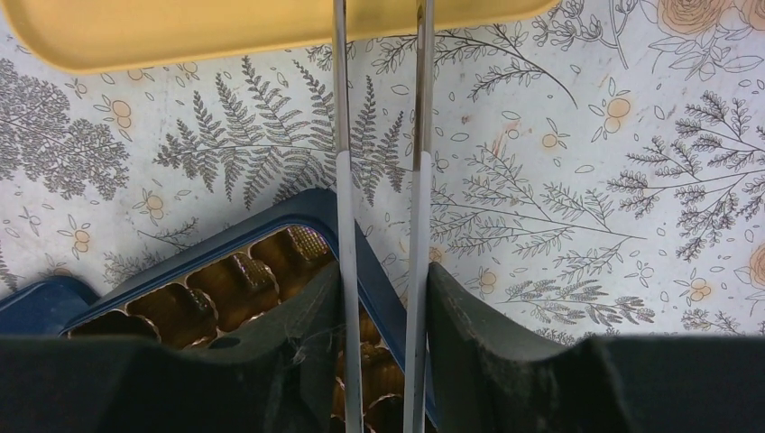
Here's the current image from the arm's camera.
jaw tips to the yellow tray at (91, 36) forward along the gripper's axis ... 14.0 cm
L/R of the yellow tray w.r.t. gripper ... left
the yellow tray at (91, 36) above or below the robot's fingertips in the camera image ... above
